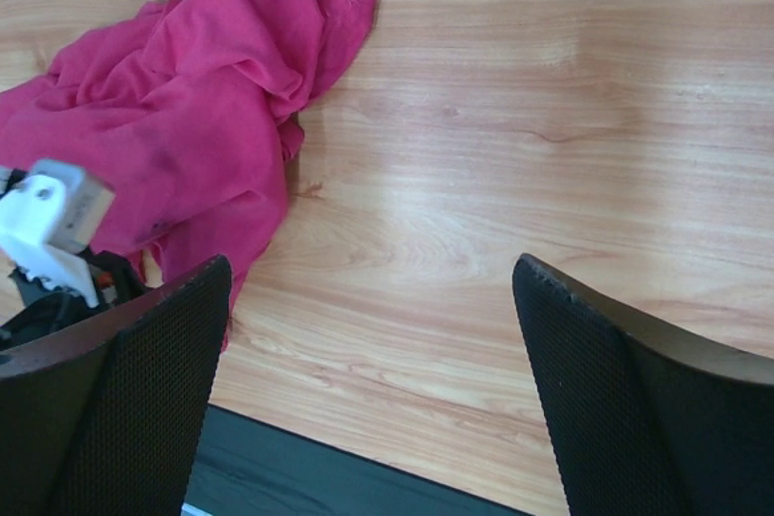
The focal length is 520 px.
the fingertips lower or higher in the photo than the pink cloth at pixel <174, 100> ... Lower
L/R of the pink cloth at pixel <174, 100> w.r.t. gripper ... Left
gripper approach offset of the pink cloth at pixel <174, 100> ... 0.17 m
